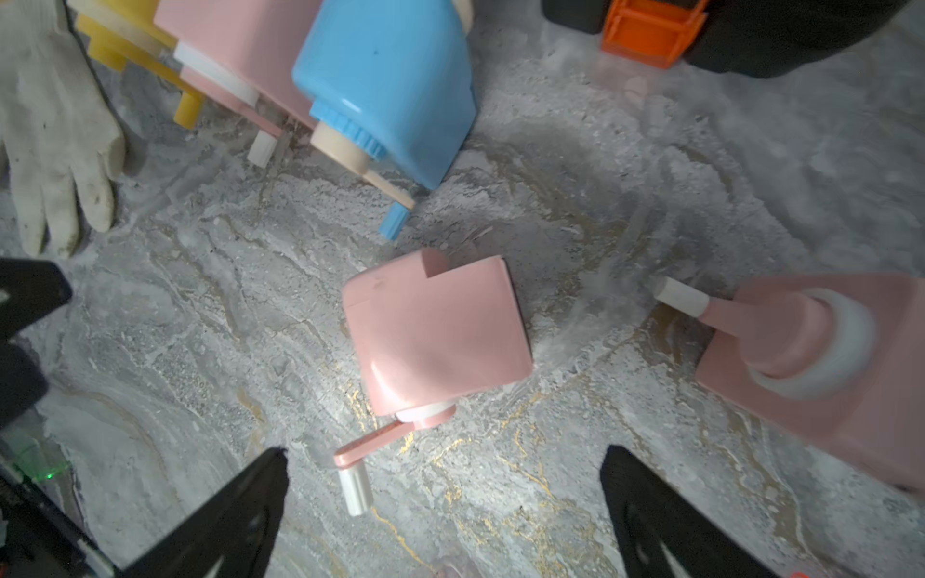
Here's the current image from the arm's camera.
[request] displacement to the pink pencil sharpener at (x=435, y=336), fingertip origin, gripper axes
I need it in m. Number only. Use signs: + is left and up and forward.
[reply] +0.007, +0.005, +0.054
